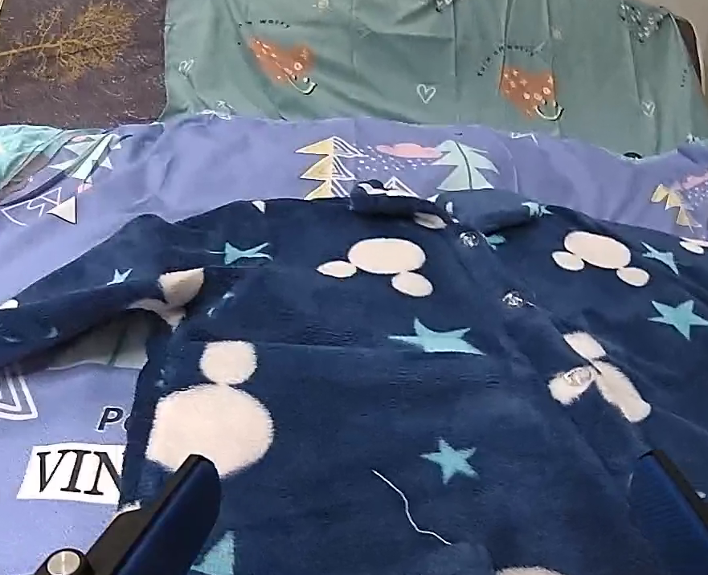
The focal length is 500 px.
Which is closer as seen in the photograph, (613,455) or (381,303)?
(613,455)

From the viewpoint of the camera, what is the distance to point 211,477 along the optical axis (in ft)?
0.34

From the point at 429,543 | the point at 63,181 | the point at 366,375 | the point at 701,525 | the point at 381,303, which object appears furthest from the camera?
the point at 63,181

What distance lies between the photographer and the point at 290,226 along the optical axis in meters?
0.41

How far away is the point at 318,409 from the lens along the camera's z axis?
0.23 meters

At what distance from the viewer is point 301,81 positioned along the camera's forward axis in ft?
3.40

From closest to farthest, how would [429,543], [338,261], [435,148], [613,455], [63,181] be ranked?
[429,543]
[613,455]
[338,261]
[63,181]
[435,148]

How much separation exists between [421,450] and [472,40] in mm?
1101

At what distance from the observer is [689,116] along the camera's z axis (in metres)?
1.03

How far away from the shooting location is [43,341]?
0.25 m

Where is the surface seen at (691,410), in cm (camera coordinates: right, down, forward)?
(19.8, 7.2, 23.8)

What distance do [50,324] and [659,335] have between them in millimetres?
400

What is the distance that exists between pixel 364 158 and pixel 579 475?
1.827 feet

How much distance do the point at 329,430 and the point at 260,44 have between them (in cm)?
102.8

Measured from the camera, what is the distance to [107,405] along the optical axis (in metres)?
0.25

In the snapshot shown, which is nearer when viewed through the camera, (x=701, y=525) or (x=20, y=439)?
(x=701, y=525)

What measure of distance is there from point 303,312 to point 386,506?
0.13 meters

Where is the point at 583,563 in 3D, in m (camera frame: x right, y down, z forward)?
(0.089, 0.112, 0.162)

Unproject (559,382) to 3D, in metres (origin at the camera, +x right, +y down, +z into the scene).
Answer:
(0.114, 0.053, 0.256)

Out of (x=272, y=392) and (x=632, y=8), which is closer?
(x=272, y=392)

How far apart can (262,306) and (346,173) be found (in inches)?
15.98

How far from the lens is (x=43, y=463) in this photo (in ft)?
0.69

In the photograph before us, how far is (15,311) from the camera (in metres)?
0.24
